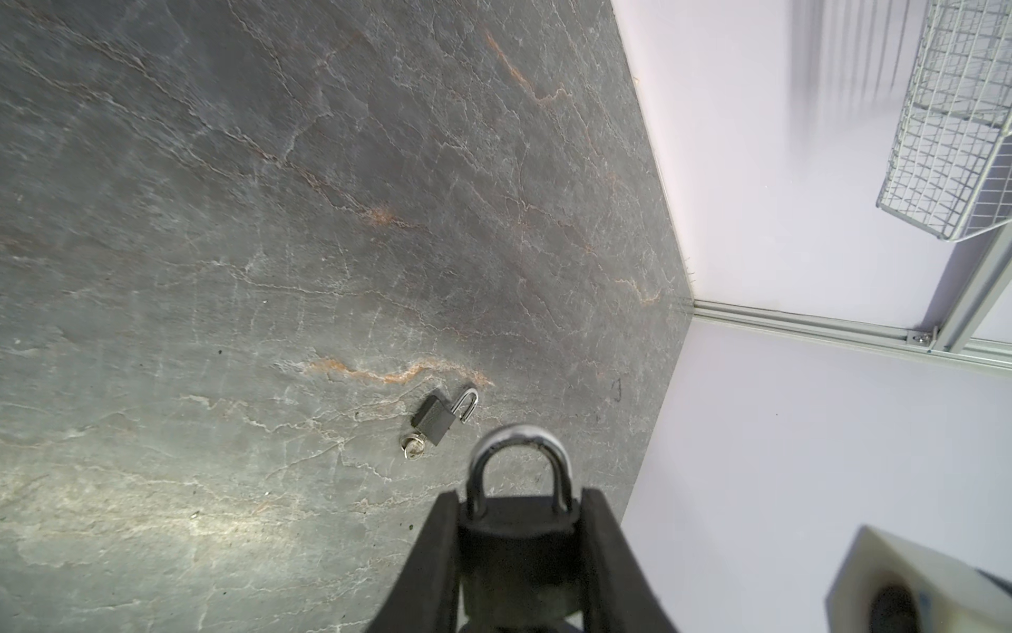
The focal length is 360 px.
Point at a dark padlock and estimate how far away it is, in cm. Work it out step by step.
Location: (522, 583)
Edges: (458, 529), (576, 523)
Size in the image = sqrt((576 - 458)^2 + (529 - 523)^2) = 118 px
Actual size ≈ 2.7 cm
Distance = focal length * actual size / size in the image = 360 * 2.7 / 118 = 8.2 cm
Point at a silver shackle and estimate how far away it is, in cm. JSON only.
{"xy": [518, 433], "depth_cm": 8.6}
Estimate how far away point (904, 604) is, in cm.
8.0
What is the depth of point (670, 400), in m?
0.772
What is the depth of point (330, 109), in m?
0.214
